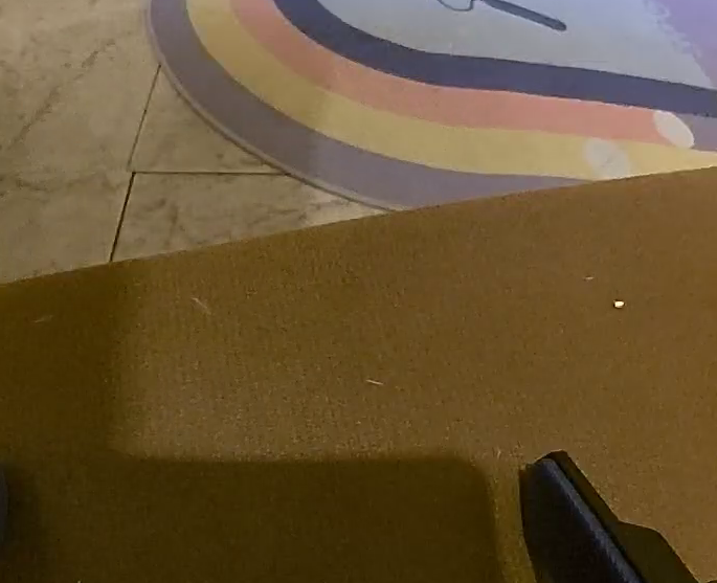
Looking at this photo, what's the depth of the spot at [543, 211]?
[A] 3.7 centimetres [B] 15.8 centimetres [C] 7.6 centimetres
B
If you measured straight from the spot at [390, 445] to the spot at [85, 461] with a ruler, what would you get?
[A] 2.7 centimetres [B] 5.7 centimetres
B
Between the spot at [580, 87] and the spot at [675, 387], what's closest to the camera?
[A] the spot at [675, 387] [B] the spot at [580, 87]
A
Does the camera see the spot at [259, 10] at a greater distance than the spot at [390, 445]?
[A] Yes [B] No
A
How far off is the spot at [675, 387] from the spot at [259, 10]?
[A] 34.6 centimetres [B] 74.8 centimetres
B
